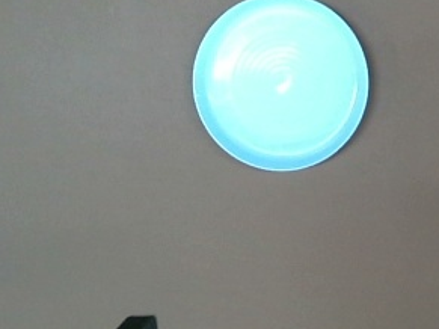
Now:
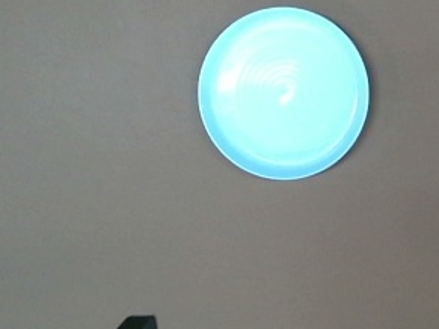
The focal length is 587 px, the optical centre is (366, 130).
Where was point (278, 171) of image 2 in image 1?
[275, 162]
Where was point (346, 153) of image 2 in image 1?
[345, 143]
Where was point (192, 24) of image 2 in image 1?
[186, 11]
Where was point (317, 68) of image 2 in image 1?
[315, 56]
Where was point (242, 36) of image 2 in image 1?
[237, 24]
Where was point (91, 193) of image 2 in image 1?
[84, 185]
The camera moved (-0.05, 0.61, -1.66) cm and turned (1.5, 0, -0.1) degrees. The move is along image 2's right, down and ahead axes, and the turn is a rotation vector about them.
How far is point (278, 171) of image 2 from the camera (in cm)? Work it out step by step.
Match in image 1: (275, 162)
Lens distortion: small
Corrected for the turn = (275, 162) rotated by (-1.5, 0, 0.1) degrees = (275, 177)
Shift in y = 177 - 171 = 6 px, too small to triangulate
Estimated depth: about 64.1 cm
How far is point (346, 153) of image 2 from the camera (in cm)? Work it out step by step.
Match in image 1: (345, 143)
Lens distortion: small
Corrected for the turn = (345, 143) rotated by (-1.5, 0, 0.1) degrees = (345, 158)
Shift in y = 158 - 153 = 5 px, too small to triangulate
Estimated depth: about 64.6 cm
